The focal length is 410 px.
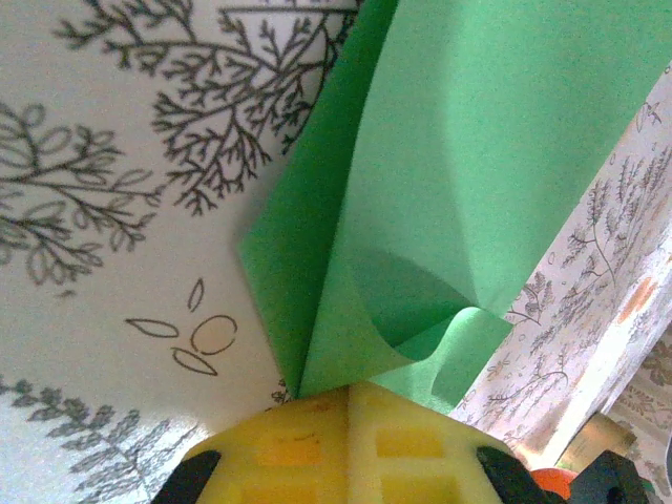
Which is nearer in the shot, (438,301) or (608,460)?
(438,301)

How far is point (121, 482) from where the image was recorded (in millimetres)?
63

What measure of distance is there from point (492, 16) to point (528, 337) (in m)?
0.132

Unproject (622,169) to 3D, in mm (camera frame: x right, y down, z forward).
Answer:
(100, -29, 143)

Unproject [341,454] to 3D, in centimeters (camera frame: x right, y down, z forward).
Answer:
(0.0, 3.1, 6.2)

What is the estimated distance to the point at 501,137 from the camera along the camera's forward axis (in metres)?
0.083

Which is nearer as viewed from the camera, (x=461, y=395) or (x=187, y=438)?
(x=187, y=438)

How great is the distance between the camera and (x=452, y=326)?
0.105 meters

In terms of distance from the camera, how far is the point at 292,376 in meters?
0.078

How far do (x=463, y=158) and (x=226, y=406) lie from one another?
63 mm

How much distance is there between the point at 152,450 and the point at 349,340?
0.123ft

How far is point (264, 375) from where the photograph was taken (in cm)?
7.3

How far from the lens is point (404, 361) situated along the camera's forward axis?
0.096m

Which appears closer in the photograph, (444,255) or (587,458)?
(444,255)

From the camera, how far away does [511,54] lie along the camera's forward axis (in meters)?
0.074

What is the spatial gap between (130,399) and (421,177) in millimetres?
59

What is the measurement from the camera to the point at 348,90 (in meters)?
0.057
